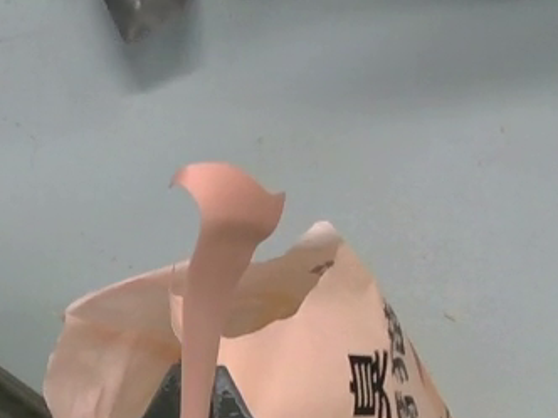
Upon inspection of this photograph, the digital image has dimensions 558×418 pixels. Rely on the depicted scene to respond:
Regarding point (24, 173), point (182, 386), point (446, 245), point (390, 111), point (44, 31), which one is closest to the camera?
point (182, 386)

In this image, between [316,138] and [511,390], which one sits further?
[316,138]

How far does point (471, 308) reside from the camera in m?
0.399

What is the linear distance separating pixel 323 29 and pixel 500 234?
0.185 meters

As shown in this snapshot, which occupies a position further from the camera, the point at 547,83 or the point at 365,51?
the point at 365,51

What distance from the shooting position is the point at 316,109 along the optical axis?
460 millimetres

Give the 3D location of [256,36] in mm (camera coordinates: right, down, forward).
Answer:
(-18, -123, 488)

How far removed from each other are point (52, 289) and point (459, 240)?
28.3 centimetres

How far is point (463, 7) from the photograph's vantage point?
0.459 meters

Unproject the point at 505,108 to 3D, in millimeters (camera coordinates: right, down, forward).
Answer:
(138, -61, 432)

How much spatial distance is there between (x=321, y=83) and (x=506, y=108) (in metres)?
0.119

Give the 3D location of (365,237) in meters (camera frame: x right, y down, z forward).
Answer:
(0.054, 0.019, 0.427)

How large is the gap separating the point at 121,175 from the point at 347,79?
0.173m

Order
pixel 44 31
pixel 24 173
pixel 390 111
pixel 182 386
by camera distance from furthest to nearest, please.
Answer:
pixel 44 31
pixel 24 173
pixel 390 111
pixel 182 386

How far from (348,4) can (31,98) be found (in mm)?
255

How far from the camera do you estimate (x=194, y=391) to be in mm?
116

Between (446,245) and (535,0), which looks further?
(535,0)

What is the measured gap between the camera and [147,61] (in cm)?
50.4

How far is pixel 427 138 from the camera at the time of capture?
0.437 m

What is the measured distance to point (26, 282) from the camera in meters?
0.474

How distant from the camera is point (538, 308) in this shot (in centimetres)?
39.2

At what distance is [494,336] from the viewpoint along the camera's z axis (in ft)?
1.285

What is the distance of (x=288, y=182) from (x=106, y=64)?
18.0 centimetres
